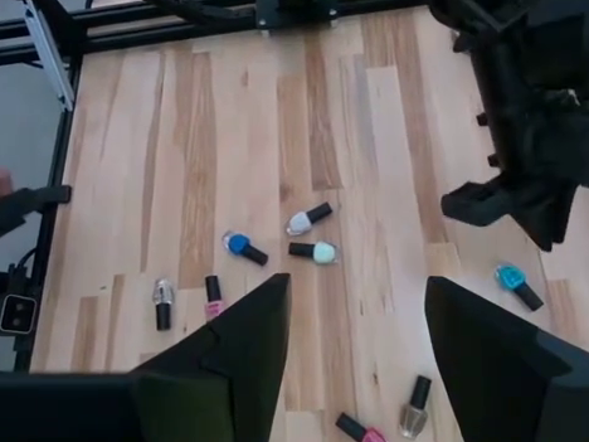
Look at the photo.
How far off is the surface at (x=40, y=222) from whoever took this picture, in inches? -> 23.5
the surface at (x=403, y=234) vs the surface at (x=561, y=108), which is further away -> surface at (x=403, y=234)
Between the surface at (x=40, y=222) and the surface at (x=561, y=108), what's the distance, in inches? -> 25.3
distance camera the surface at (x=102, y=301)
Report lengths in inches. -> 21.0
